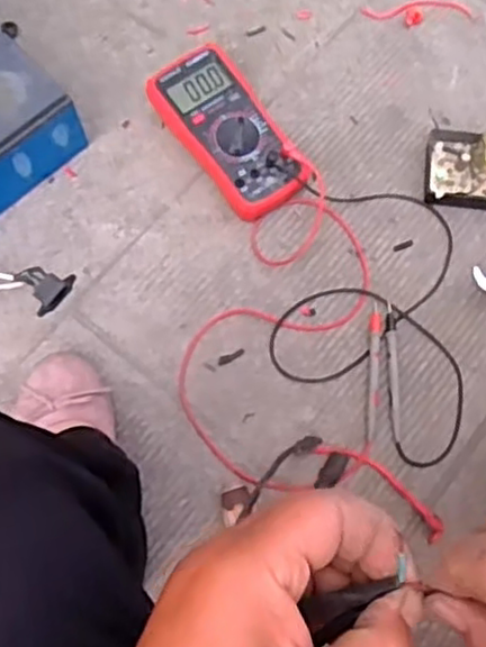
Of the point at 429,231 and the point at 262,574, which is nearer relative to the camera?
the point at 262,574

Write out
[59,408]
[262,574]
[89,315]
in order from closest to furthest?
[262,574] → [59,408] → [89,315]

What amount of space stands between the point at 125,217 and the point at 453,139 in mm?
360

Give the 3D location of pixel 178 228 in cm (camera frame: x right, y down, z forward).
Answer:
(-6.8, -10.0, 80.0)

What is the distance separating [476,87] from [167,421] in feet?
1.665

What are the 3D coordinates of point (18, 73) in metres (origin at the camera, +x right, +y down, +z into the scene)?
(-0.219, -0.245, 0.752)

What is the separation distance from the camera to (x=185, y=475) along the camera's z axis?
715 mm

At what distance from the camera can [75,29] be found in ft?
2.889

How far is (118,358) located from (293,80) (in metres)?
0.372

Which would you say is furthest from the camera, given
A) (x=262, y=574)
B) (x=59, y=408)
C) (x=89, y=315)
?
(x=89, y=315)

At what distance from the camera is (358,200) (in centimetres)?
80.6

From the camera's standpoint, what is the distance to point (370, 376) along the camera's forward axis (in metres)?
0.738

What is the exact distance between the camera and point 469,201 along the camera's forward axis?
30.62 inches

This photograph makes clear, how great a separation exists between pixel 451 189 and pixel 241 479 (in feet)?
1.214

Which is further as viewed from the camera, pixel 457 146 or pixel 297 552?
pixel 457 146

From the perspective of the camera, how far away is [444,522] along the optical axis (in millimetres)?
702

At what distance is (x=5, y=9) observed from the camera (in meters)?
0.885

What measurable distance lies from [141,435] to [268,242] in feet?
0.777

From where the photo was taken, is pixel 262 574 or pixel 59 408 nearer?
pixel 262 574

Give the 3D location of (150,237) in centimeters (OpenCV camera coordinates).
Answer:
(-9.7, -9.0, 79.7)

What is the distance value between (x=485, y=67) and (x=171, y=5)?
369mm

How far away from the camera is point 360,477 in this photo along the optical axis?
2.336 feet

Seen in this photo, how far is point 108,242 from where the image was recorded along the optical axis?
2.605 ft
